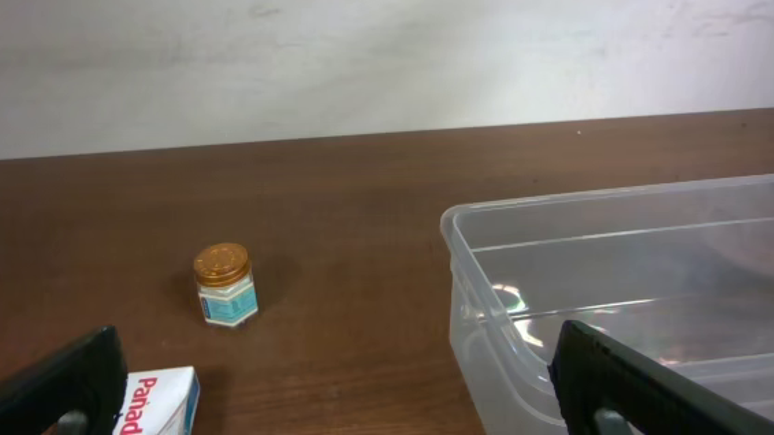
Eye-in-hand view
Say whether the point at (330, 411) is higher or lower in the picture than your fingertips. Lower.
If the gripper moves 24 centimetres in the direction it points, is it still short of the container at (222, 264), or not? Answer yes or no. No.
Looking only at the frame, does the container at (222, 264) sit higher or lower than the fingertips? Higher.
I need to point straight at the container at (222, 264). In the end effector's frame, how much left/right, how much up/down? 8.4 centimetres to the left, then 11.0 centimetres down.
